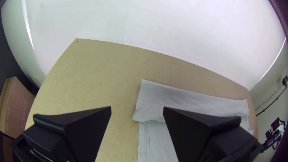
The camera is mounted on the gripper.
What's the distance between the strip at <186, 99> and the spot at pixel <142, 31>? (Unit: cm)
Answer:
About 27.2 centimetres
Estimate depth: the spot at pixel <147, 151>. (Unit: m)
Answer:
About 0.184 metres
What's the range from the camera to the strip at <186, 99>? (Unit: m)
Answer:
About 0.283 metres
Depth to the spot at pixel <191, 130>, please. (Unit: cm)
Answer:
About 5.8 centimetres
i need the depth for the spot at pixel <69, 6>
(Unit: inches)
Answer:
About 9.3 inches
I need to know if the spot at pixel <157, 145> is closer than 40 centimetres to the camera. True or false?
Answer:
True
